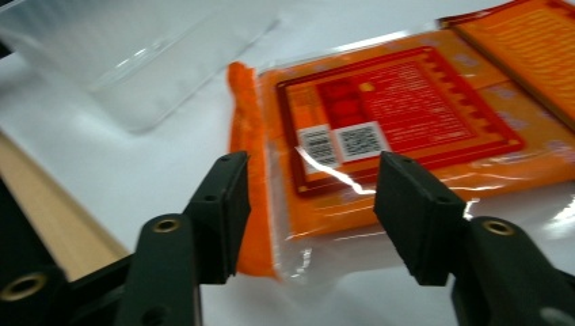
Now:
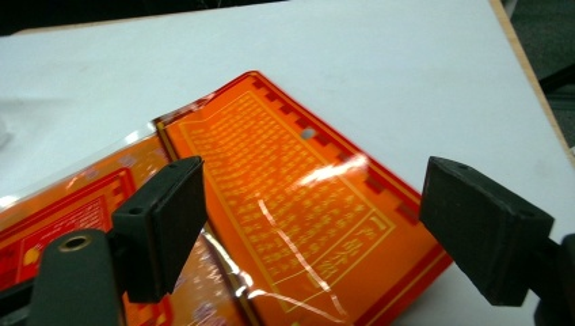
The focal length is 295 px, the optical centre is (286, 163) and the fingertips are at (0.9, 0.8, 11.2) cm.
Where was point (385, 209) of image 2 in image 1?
out of view
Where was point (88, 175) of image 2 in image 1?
[391, 47]
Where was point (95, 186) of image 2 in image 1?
[403, 55]
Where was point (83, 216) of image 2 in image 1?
[401, 71]
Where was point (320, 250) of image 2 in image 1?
out of view
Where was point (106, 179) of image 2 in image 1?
[412, 52]
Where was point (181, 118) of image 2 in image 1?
[468, 22]
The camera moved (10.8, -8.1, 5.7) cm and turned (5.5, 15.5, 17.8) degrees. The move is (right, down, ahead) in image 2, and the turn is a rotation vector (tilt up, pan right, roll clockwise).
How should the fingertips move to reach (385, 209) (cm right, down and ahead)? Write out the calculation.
Match in image 1: out of view, so can't triangulate
Depth ≈ 12.9 cm
Right of the camera = (x − centre x) × depth ÷ focal length = (385 − 286) × 12.9 ÷ 295 = 4.3 cm
Down from the camera = (y − centre y) × depth ÷ focal length = (209 − 163) × 12.9 ÷ 295 = 2.0 cm
Offset = (right, down, depth) − fingertips = (4.3, 2.0, 12.9) − (0.9, 0.8, 11.2) = (3.4, 1.2, 1.7) cm
Between the fingers? maybe
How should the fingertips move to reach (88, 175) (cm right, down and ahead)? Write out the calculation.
Match in image 1: (391, 47)
Lens distortion: small
With the camera's turn undone = (391, 47) rotated by (-5.5, -15.5, -17.8) degrees = (274, 70)
Shift in x = 274 − 88 = 186 px
Pixels from centre = 274 − 286 = -12 px
Depth = (focal length × move right − pixels from centre × move ahead) ÷ shift = (295 × 10.8 − (-12) × 5.7) ÷ 186 = (3186 − (-68.4)) ÷ 186 = 3254.4 ÷ 186 = 17.5 cm
Right of the camera = (x − centre x) × depth ÷ focal length = (88 − 286) × 17.5 ÷ 295 = -11.7 cm
Down from the camera = (y − centre y) × depth ÷ focal length = (175 − 163) × 17.5 ÷ 295 = 0.7 cm
Offset = (right, down, depth) − fingertips = (-11.7, 0.7, 17.5) − (0.9, 0.8, 11.2) = (-12.6, -0.1, 6.3) cm
Between the fingers? no
